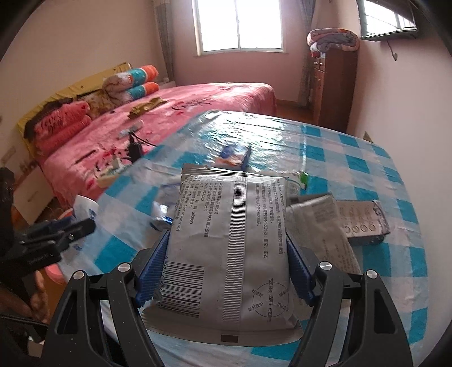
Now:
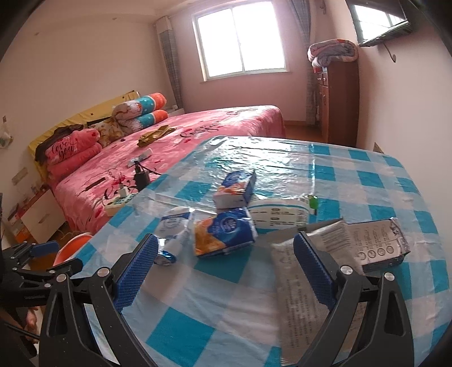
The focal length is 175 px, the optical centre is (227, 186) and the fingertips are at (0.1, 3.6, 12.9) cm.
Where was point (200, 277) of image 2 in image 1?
[200, 241]
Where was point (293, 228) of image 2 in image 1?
[286, 198]
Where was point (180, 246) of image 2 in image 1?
[181, 212]
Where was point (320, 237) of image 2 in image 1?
[311, 208]
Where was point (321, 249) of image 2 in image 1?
[311, 218]
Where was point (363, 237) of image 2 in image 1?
[348, 213]
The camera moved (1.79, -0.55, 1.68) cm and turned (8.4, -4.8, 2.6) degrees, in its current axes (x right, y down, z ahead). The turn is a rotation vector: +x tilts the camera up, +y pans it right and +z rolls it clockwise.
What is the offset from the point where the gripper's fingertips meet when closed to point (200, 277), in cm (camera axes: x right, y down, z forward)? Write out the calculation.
In image 1: (200, 241)
Lens distortion: too large to triangulate
Estimated depth ~ 17.7 cm
Right of the camera ~ -3.1 cm
Down from the camera ~ 10.3 cm
Offset = (right, down, depth) - fingertips = (-3.1, 10.3, 17.7) - (0.1, 3.6, 12.9) = (-3.2, 6.7, 4.8) cm
Would closing now pinch that exact spot? no
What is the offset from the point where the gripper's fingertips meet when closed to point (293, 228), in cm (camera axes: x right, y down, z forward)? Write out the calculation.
In image 1: (286, 198)
Lens distortion: too large to triangulate
Estimated depth ~ 17.4 cm
Right of the camera ~ 7.0 cm
Down from the camera ~ 4.5 cm
Offset = (right, down, depth) - fingertips = (7.0, 4.5, 17.4) - (0.1, 3.6, 12.9) = (6.9, 0.9, 4.5) cm
Would closing now pinch that exact spot? no
